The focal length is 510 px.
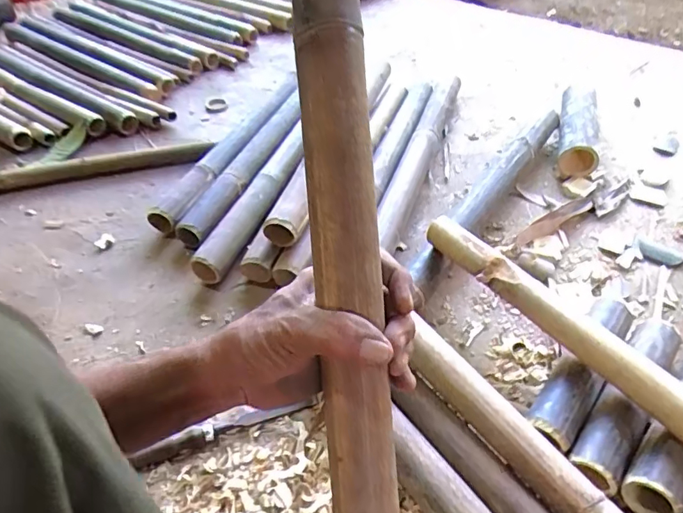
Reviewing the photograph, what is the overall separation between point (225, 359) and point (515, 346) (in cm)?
51.1

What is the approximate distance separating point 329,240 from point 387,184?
61.1 cm

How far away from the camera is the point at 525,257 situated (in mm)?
818

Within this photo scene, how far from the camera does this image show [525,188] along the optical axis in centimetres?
93.8

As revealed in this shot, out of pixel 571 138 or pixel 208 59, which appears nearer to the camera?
pixel 571 138

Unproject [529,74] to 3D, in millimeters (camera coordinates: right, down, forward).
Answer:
(476, -460, 1294)

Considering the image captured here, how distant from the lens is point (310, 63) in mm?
319

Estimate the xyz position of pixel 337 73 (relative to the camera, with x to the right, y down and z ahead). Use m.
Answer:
(-0.002, -0.111, 0.308)

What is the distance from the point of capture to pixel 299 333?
0.310 m

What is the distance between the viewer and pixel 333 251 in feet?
1.058

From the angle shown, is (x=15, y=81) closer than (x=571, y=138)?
No

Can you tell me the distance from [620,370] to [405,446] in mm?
258

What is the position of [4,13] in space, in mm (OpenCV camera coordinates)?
(-977, -704, 1468)

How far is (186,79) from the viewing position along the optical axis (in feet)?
4.182

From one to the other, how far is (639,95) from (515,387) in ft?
2.948

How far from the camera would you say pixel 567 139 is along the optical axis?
978mm

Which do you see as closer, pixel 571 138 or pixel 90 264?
pixel 90 264

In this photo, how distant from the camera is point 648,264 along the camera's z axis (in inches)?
32.09

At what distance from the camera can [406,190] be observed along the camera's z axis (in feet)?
3.009

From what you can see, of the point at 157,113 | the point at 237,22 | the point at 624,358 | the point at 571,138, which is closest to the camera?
the point at 624,358

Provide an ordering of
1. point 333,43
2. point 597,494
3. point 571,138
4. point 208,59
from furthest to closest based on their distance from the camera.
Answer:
point 208,59
point 571,138
point 597,494
point 333,43

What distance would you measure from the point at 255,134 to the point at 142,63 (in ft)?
1.638

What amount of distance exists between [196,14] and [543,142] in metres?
1.091
